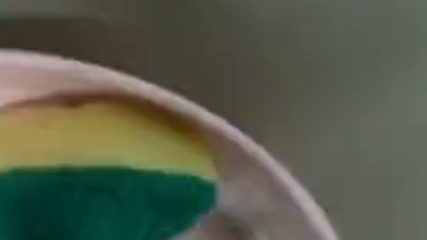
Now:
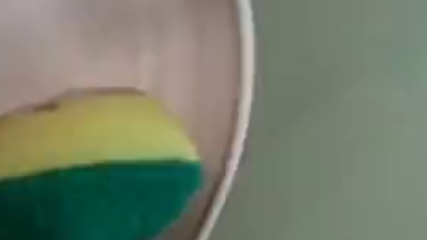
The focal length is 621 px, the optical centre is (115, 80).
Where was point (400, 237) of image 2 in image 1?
out of view
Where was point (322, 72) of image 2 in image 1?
out of view
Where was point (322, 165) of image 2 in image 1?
out of view
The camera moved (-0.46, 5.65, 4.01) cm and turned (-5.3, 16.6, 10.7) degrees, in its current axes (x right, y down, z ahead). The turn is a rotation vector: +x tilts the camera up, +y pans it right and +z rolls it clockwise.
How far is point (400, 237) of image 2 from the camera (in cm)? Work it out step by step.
In image 1: out of view, so can't triangulate
Estimated depth ≈ 24.5 cm
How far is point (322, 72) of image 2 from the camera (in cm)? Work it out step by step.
In image 1: out of view, so can't triangulate
Estimated depth ≈ 18.9 cm
